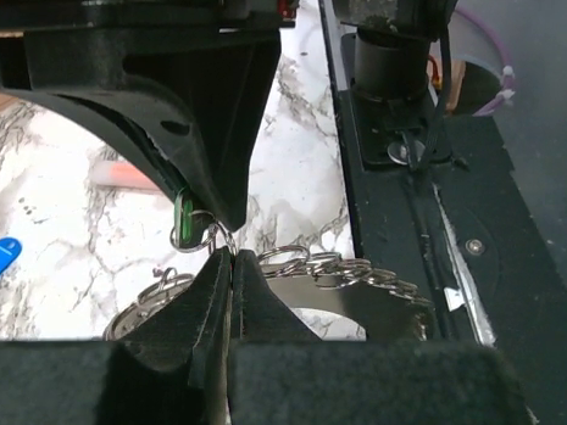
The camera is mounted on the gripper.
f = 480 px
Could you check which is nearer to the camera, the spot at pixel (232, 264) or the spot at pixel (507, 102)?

The spot at pixel (232, 264).

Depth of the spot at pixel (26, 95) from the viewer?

0.109 m.

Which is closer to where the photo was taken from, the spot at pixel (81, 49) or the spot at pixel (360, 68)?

The spot at pixel (81, 49).

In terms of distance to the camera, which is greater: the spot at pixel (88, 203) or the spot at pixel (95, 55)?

The spot at pixel (88, 203).

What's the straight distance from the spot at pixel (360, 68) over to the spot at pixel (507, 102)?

0.133 m.

